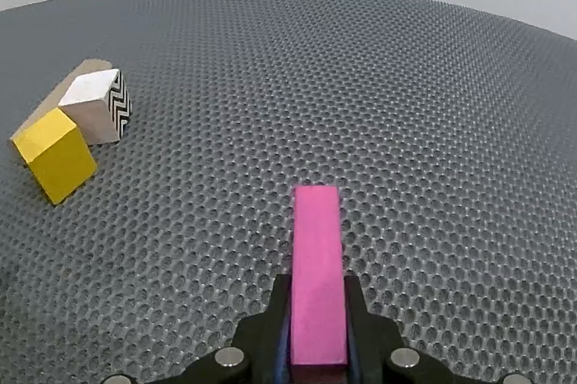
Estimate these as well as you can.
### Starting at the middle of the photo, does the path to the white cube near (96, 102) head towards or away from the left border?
Towards

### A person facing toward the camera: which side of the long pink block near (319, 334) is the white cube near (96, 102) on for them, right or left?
Right

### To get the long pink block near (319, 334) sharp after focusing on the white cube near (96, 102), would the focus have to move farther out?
No

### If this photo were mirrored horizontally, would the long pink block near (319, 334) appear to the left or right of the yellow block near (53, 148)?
Left

